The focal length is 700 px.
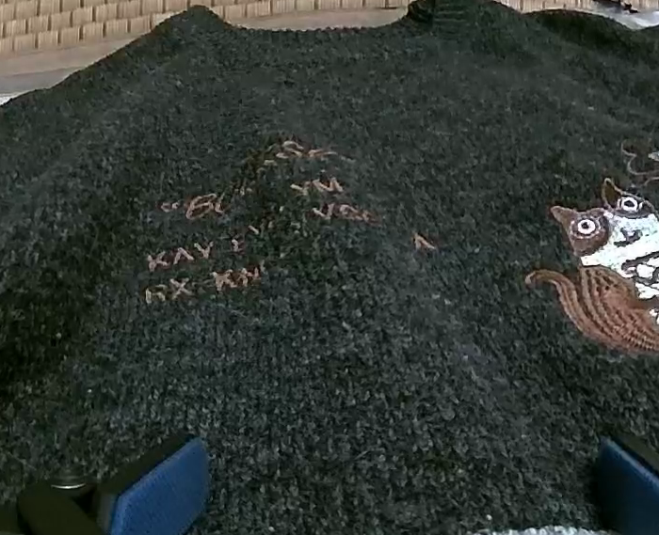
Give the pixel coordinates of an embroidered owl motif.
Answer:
(655, 274)

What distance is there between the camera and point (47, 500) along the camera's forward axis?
10.0 cm

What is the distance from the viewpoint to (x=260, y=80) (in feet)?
1.188

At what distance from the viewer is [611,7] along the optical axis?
513 millimetres

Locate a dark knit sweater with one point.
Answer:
(373,266)

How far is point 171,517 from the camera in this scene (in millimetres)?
125
